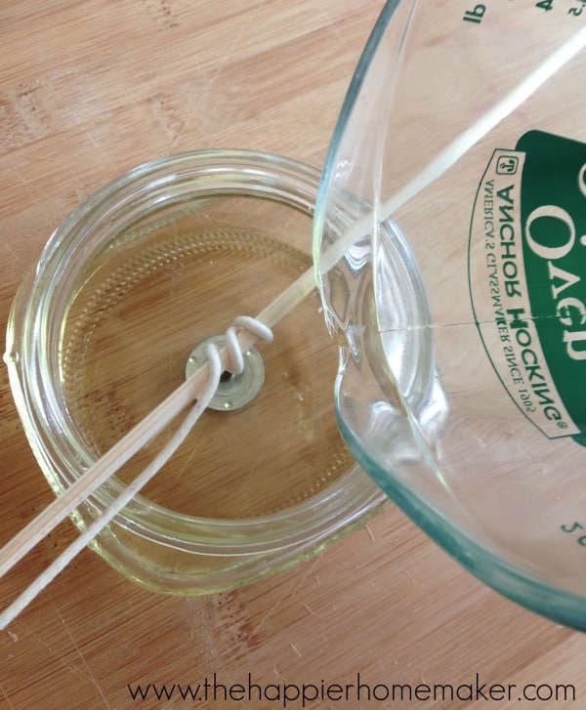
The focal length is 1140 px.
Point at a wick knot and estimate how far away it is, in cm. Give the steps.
Position in the image: (235, 344)
Edge pixels: (227, 368), (256, 318)
Size in pixels = √((256 − 227)² + (368 − 318)²) = 58 px
Real size ≈ 1.0 cm
Depth = focal length × real size / size in pixels = 1140 × 1.0 / 58 = 19.7 cm
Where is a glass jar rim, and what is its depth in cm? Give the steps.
Position in the image: (46, 349)
Edge pixels: (116, 179), (204, 548)
Size in pixels = √((204 − 116)² + (548 − 179)²) = 379 px
Real size ≈ 7.1 cm
Depth = focal length × real size / size in pixels = 1140 × 7.1 / 379 = 21.4 cm
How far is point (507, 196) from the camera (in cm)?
21.1
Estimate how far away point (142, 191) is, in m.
0.224
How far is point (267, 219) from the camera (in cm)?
23.1
